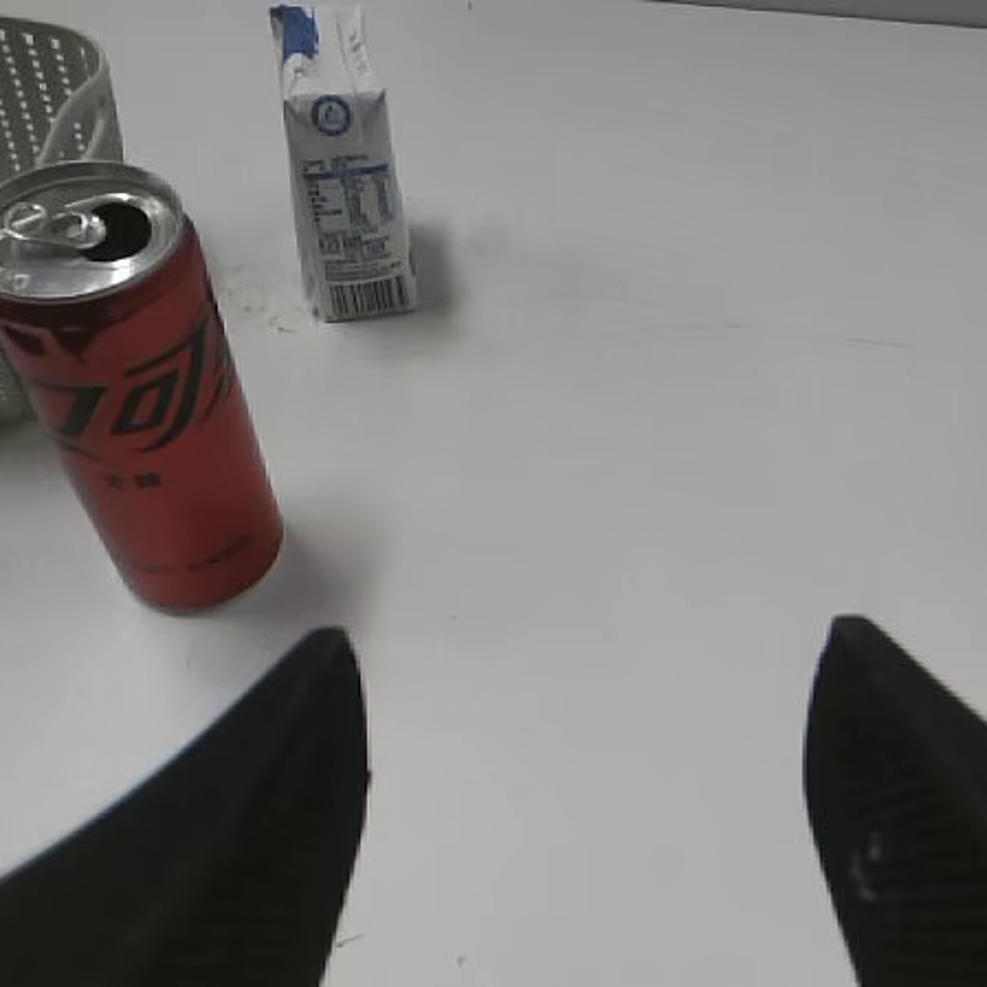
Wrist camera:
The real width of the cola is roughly 5.4 centimeters.
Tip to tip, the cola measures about 14.7 centimeters.
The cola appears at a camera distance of 28.6 centimeters.
